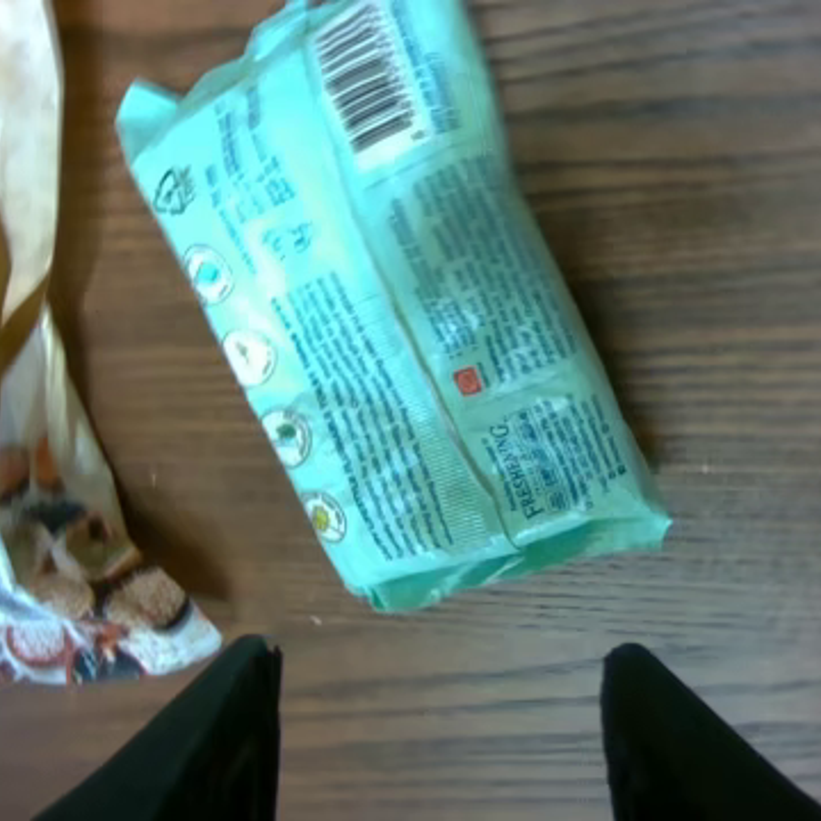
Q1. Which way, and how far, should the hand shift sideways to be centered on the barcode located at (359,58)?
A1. 18 mm left

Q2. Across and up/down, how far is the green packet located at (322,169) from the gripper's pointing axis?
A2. 26 mm left, then 54 mm up

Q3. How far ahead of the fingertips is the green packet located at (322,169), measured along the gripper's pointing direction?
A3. 72 mm

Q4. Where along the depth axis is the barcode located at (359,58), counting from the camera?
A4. 132 mm

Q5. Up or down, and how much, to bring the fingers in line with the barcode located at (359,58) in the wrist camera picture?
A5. 73 mm up

